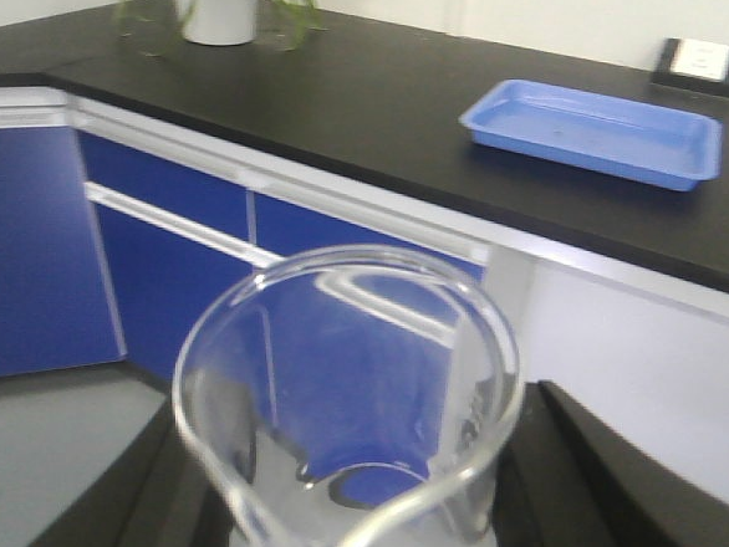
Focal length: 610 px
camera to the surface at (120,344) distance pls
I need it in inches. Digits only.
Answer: 54.8
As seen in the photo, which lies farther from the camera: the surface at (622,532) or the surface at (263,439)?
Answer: surface at (263,439)
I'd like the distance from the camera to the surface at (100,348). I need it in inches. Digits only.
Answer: 54.5
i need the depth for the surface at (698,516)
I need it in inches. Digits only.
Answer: 2.9
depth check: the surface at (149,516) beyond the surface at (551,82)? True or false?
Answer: False
